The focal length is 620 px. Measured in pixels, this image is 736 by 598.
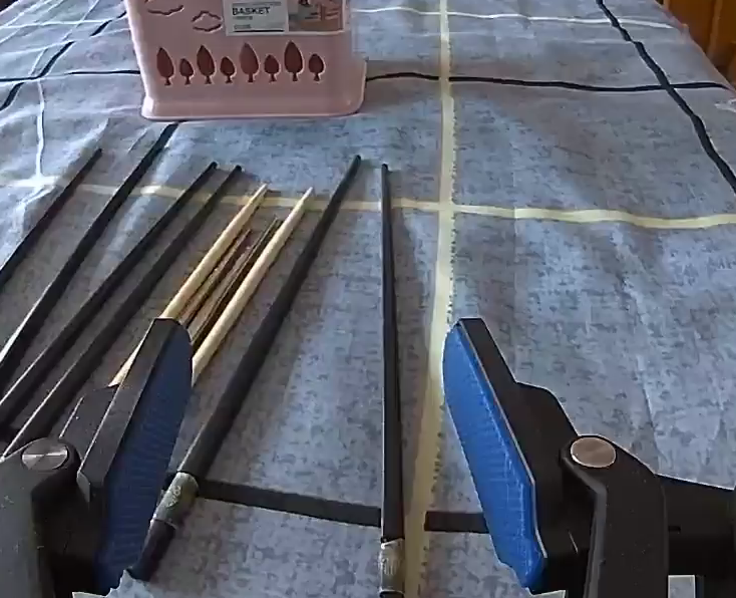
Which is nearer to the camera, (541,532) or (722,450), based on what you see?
(541,532)

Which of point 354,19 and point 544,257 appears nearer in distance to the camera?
point 544,257

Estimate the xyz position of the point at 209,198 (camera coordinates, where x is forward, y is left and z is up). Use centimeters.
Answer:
(29.8, 7.9, 4.9)

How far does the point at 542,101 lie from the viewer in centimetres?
36.9

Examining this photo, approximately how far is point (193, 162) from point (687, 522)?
309mm

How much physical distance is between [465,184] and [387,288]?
0.086 metres

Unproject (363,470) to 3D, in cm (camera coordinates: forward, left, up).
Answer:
(19.3, 0.1, -5.5)

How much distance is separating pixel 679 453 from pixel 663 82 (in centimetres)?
30.7

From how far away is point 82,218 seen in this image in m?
0.293

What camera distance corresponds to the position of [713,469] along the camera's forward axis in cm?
17.9

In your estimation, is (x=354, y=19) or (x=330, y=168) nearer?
(x=330, y=168)

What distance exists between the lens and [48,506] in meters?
0.069

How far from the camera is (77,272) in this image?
263 mm

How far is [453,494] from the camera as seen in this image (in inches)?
7.26

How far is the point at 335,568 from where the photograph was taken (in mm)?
168

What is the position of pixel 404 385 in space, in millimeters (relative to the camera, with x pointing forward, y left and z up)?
(217, -13, -31)

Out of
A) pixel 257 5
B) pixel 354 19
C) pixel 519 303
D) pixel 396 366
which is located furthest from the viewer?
pixel 354 19

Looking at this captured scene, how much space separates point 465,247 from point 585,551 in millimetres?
204

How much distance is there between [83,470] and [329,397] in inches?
5.50

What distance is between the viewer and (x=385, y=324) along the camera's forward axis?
23.8 cm

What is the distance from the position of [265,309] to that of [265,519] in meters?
0.093

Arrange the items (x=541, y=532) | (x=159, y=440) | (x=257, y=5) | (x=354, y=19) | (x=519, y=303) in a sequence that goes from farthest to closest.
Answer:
1. (x=354, y=19)
2. (x=257, y=5)
3. (x=519, y=303)
4. (x=159, y=440)
5. (x=541, y=532)

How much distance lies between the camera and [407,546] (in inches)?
6.79
